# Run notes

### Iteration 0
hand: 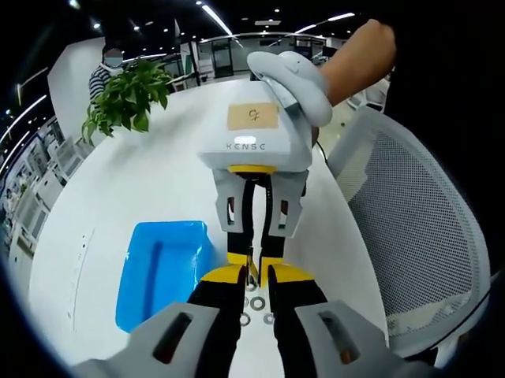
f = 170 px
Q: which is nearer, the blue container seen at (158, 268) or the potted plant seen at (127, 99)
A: blue container

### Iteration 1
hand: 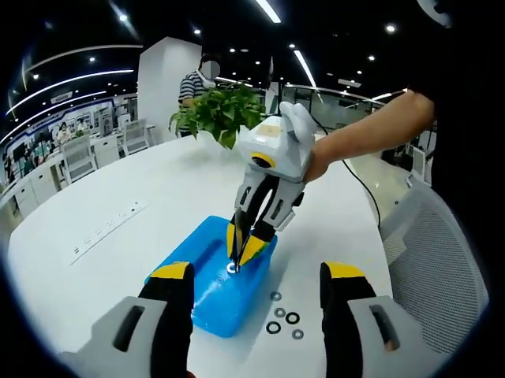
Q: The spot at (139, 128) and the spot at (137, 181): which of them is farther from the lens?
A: spot at (139, 128)
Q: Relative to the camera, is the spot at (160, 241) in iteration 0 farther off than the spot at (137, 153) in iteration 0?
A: no
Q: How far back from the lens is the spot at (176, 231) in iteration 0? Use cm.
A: 21.3
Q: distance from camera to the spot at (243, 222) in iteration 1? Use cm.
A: 21.5
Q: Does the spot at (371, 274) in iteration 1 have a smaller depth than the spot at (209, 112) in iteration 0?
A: yes
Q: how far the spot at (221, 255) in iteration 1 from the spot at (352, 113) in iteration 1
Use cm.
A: 627.1
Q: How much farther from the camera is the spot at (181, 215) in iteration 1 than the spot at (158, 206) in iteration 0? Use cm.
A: 5.1
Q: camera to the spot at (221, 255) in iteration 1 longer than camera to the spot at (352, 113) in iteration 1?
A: no
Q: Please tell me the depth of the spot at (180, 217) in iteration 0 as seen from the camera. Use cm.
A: 27.8
